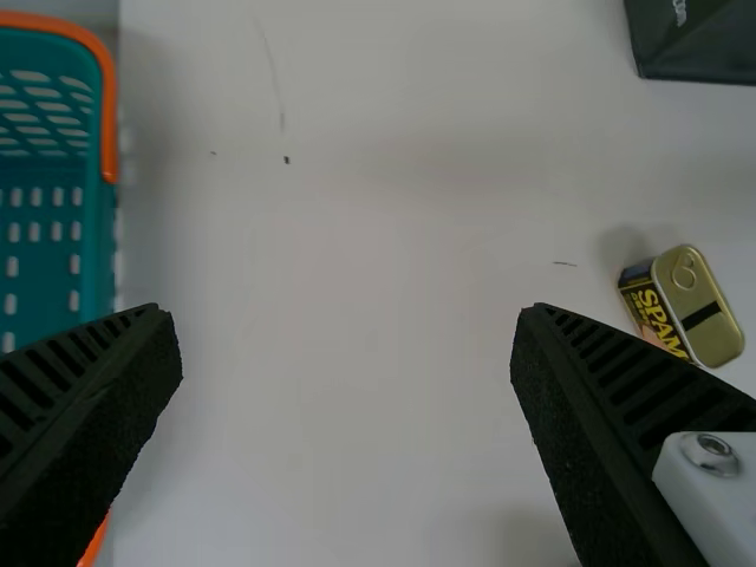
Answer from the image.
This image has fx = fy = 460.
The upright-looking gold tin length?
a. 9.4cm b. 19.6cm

a

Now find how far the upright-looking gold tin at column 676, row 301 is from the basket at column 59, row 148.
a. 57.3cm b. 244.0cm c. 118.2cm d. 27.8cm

a

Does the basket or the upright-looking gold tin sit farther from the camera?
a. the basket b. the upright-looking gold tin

a

